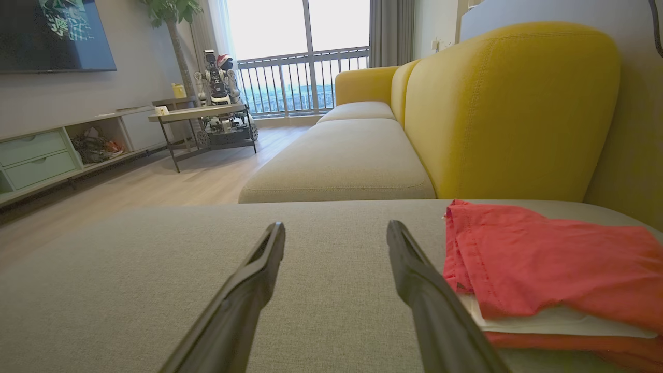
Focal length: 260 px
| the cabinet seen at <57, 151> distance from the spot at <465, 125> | 2599mm. |
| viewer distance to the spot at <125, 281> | 325mm. |
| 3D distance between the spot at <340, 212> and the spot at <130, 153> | 2628mm. |
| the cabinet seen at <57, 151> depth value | 1787mm. |
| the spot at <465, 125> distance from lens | 559mm. |
